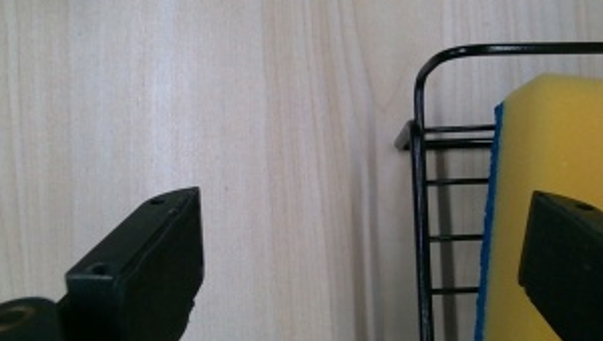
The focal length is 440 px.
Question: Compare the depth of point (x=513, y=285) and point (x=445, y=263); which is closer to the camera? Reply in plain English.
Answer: Point (x=513, y=285), by the look of it.

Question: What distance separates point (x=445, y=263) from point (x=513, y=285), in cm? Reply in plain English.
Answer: approx 6.0 cm

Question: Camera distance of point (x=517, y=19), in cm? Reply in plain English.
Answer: Estimated at 18.0 cm.

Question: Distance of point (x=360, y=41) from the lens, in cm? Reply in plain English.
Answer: I'd estimate 18.3 cm.

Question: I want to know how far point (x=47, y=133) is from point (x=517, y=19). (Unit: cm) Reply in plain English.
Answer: approx 20.3 cm

